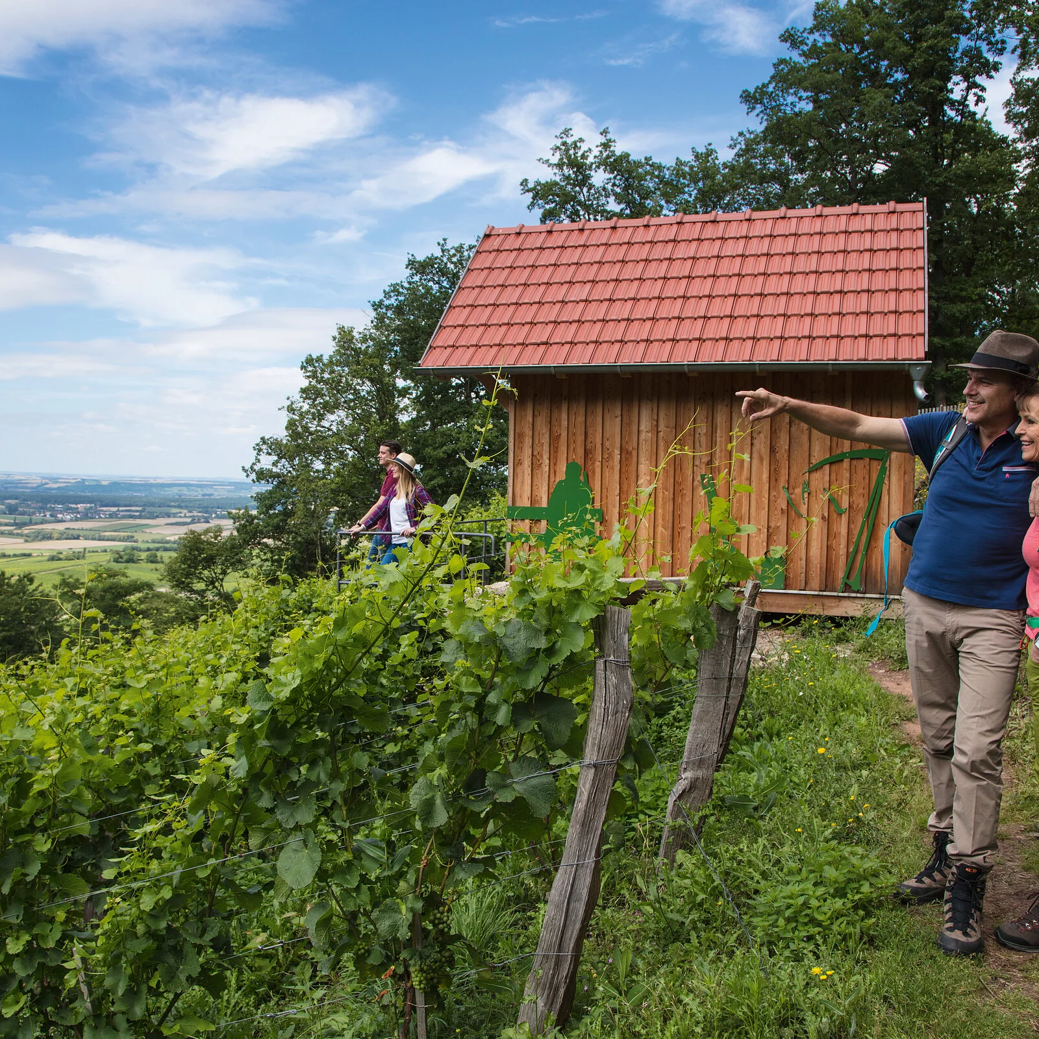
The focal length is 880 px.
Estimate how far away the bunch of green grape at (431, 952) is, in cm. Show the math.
Opposite edges: (442, 903), (427, 1005)
True size: about 31.8 cm
Size in the image = sqrt((442 - 427)^2 + (1005 - 903)^2) = 103 px
Depth = focal length * true size / size in the image = 880 * 31.8 / 103 = 271.7 cm
